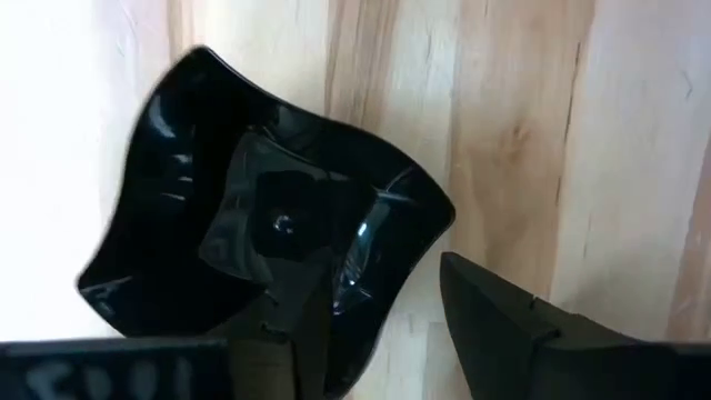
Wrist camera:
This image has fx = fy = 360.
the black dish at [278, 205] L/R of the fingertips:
left
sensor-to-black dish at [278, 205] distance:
12.1 cm
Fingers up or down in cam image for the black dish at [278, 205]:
up
